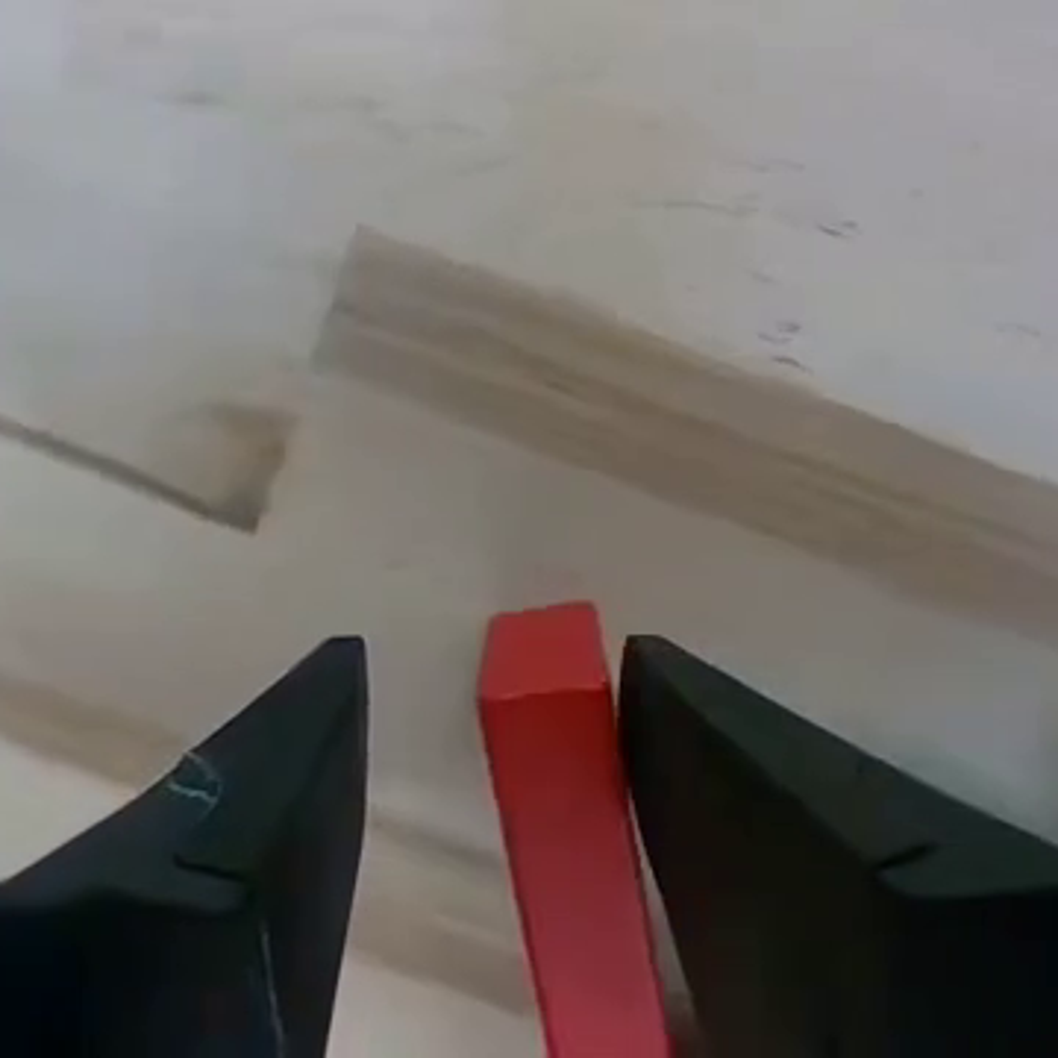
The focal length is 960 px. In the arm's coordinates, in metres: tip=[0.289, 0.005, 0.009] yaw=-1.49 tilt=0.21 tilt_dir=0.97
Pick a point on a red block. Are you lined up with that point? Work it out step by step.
Red block: pixel (551, 730)
Where the gripper would land: (517, 683)
Offset right in the image ≈ 0.004 m
Offset up in the image ≈ -0.003 m
Image right, in the arm's axes = (cos(yaw), sin(yaw)) = (cos(-1.49), sin(-1.49)) = (0.081, -0.997)
Image up, in the arm's axes = (-sin(yaw), cos(yaw)) = (0.997, 0.081)
Move = offset right * image right + offset up * image up = 0.004 * (0.081, -0.997) + (-0.003) * (0.997, 0.081) = (-0.003, -0.004) m
Target = tip + move = (0.289, 0.005) + (-0.003, -0.004) = (0.286, 0.001) m
Distance to move = sqrt((-0.003)^2 + (-0.004)^2) = 0.005 m
Lined up (within 0.02 m)? 0.005 < 0.02, so yes
